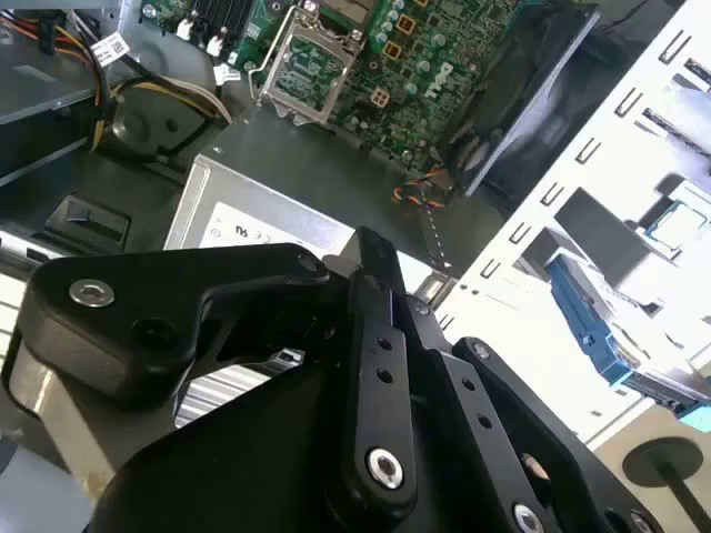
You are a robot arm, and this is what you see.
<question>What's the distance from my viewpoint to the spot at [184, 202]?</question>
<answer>Looking through the camera, the spot at [184, 202] is about 21 cm away.</answer>
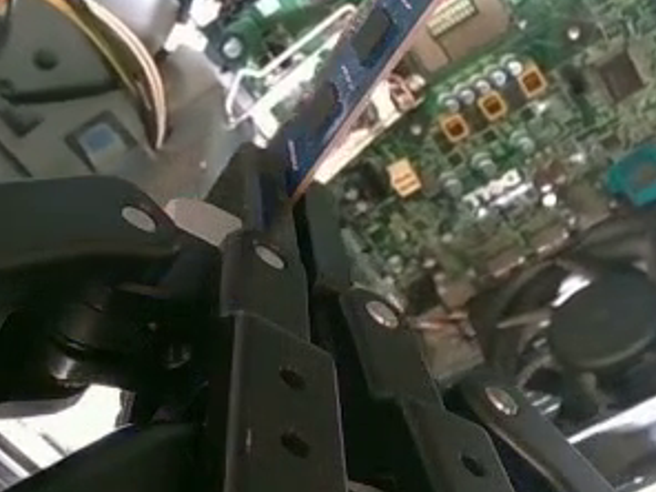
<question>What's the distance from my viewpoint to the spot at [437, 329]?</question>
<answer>Looking through the camera, the spot at [437, 329] is about 40 cm away.</answer>
